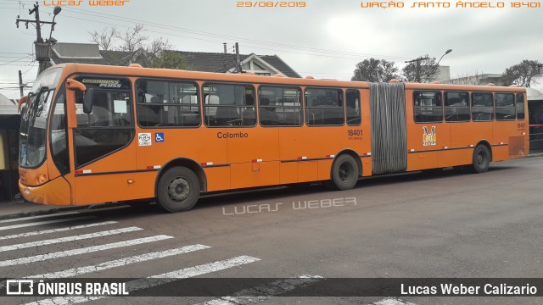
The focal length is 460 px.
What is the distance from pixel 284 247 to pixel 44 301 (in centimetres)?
322

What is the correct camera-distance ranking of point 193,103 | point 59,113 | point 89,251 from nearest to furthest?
point 89,251
point 59,113
point 193,103

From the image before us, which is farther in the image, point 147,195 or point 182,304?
point 147,195

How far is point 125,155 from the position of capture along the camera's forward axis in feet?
31.0

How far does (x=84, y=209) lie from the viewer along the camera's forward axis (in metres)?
11.9

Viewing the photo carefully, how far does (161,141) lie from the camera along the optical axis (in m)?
9.89

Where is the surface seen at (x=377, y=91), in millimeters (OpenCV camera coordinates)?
(3264, -1885, 14039)

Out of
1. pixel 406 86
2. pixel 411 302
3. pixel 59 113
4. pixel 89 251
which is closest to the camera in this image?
pixel 411 302

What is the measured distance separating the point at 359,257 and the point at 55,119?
6.33 m

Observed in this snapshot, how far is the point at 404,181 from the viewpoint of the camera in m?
15.4

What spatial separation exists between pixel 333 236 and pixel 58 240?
473 centimetres

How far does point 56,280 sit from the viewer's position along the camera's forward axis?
5.52 meters

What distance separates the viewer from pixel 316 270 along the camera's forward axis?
217 inches

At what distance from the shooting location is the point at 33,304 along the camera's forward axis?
15.3 ft

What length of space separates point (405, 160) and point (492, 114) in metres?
5.11

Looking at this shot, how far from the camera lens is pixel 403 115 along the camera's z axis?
14.6m

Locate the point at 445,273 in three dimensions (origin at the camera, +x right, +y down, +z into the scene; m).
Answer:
(2.02, 1.40, 5.30)

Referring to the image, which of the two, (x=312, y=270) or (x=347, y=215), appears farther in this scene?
(x=347, y=215)

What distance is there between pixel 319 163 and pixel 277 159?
1449 mm

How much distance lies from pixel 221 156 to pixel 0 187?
24.5ft

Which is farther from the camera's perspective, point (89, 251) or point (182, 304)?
point (89, 251)

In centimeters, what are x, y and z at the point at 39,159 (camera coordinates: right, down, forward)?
(-452, 14, 891)

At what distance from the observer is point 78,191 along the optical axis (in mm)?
8859
